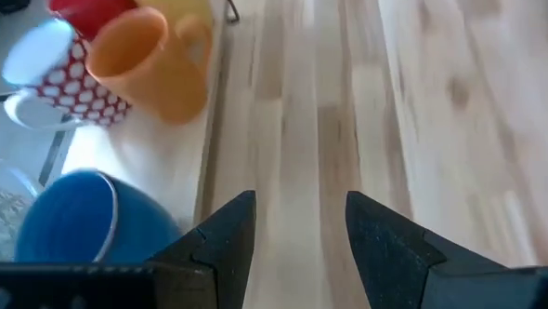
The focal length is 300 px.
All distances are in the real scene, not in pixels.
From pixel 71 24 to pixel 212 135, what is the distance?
195 mm

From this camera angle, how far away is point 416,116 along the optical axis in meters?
0.320

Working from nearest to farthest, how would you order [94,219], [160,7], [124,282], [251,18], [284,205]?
[124,282] → [94,219] → [284,205] → [160,7] → [251,18]

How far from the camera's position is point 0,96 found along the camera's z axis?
209.7 cm

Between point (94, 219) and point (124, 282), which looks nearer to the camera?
point (124, 282)

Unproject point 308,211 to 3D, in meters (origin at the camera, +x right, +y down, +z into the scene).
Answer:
(0.036, 0.059, 0.310)

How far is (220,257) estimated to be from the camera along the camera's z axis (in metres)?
0.061

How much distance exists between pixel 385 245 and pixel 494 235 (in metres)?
0.245

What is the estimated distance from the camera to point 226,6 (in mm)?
428

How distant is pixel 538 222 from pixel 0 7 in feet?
11.956

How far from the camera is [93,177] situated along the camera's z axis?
0.221 meters

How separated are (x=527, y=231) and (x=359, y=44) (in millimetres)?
266

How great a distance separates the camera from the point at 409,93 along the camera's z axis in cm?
33.3

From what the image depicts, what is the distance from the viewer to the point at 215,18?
41.0 cm

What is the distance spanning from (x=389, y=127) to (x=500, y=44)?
6.15 inches

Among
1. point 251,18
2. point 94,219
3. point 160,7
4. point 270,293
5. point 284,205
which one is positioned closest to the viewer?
point 94,219

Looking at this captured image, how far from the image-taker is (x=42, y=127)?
1.078ft

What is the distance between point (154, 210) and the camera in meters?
0.244

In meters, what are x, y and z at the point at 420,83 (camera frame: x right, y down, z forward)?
(0.165, -0.080, 0.335)

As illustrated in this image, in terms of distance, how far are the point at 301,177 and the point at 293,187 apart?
14 millimetres

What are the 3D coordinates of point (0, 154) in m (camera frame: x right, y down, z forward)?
(-1.664, -0.003, 1.832)

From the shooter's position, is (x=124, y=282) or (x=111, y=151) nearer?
(x=124, y=282)

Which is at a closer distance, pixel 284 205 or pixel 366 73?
pixel 284 205
